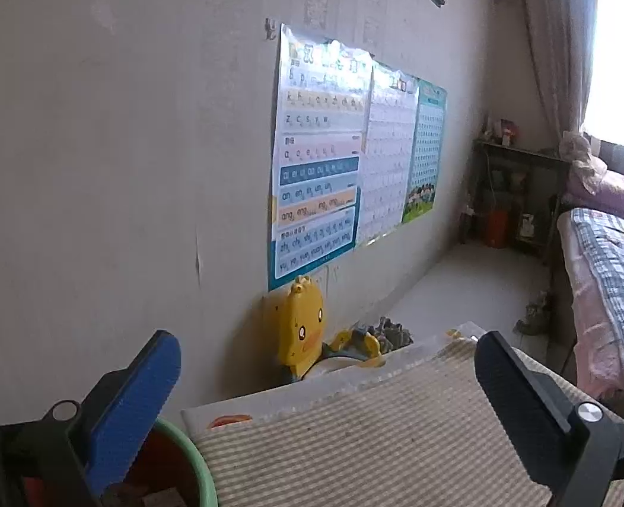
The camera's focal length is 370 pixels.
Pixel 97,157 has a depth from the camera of 0.43 meters.
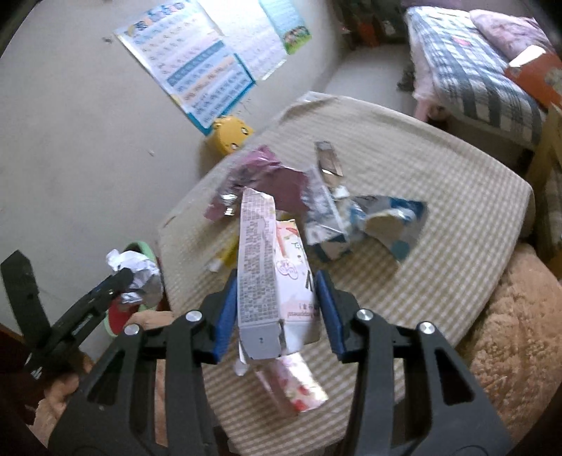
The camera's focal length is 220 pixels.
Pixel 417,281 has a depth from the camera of 0.19 meters.
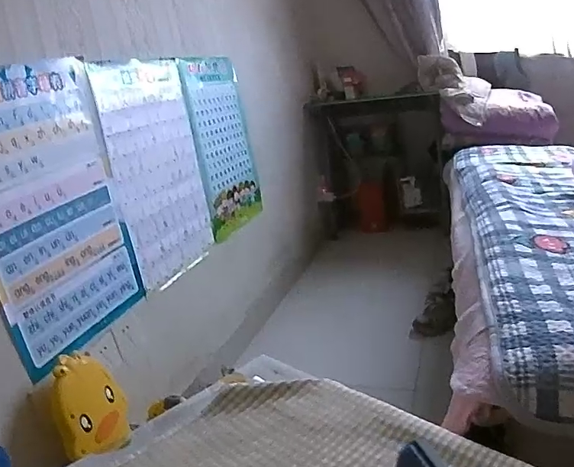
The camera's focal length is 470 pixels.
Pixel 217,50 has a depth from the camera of 1.52 meters.
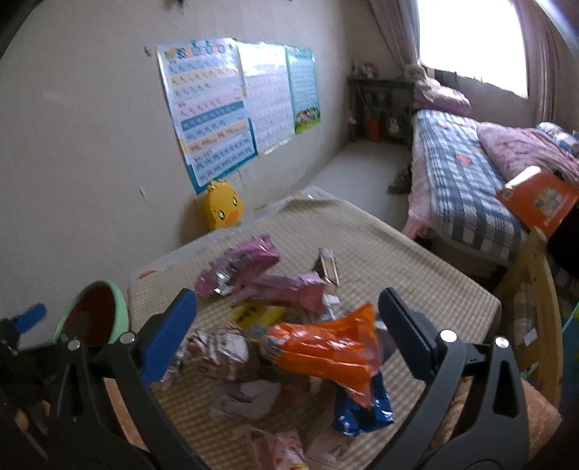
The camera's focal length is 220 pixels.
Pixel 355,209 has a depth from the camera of 0.49 meters.
